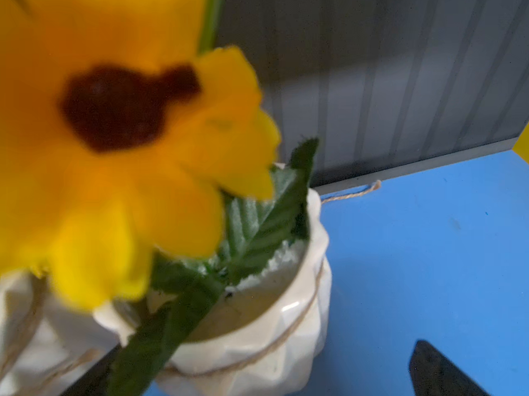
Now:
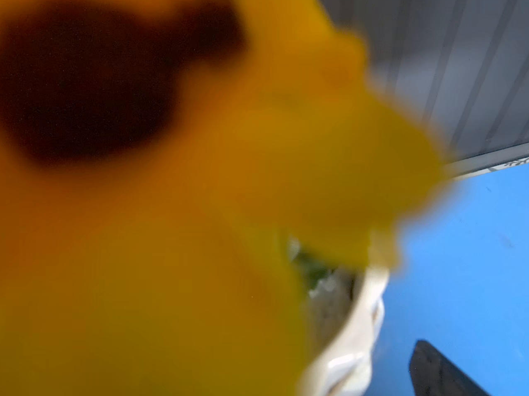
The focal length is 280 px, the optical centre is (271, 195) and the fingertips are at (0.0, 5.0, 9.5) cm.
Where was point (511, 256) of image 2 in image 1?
[460, 237]
